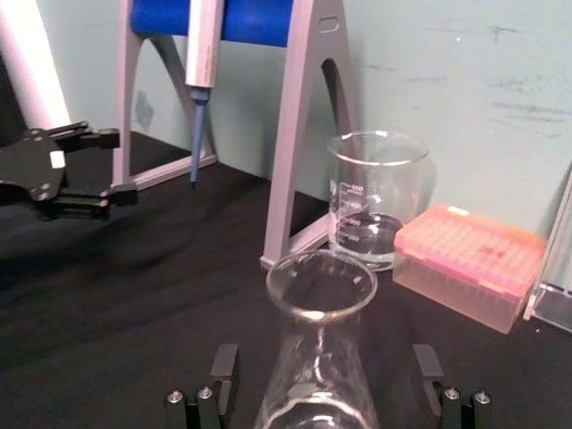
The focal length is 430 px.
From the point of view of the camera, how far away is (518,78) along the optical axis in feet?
1.151

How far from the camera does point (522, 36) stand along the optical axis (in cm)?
33.7

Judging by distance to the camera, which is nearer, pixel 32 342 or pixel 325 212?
pixel 32 342

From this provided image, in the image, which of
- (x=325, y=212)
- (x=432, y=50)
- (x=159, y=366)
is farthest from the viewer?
(x=325, y=212)

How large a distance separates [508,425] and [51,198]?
36.0 centimetres

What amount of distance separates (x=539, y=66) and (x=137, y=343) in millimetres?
392

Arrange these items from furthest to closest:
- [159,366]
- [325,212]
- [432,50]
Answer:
[325,212] → [432,50] → [159,366]

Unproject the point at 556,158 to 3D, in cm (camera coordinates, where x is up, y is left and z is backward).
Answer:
(4.8, -23.0, -35.3)

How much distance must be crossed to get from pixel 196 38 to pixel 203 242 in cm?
20.8

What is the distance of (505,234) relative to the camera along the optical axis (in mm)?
374

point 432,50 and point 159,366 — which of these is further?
point 432,50

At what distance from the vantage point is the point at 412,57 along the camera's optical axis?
1.339 ft

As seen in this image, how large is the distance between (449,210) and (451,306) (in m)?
0.099

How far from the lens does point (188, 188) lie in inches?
23.60

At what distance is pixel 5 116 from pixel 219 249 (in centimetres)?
77.3

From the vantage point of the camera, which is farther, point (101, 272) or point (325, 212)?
point (325, 212)

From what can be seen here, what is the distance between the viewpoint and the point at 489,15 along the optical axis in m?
0.349

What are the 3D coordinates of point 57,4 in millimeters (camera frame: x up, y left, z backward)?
(416, 453, -869)

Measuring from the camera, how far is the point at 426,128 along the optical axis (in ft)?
1.394

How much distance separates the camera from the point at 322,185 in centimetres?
55.1

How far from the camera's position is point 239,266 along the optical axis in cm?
43.3

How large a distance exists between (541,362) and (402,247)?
139 millimetres

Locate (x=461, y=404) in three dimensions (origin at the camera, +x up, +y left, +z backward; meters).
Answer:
(-0.061, -0.056, -0.133)
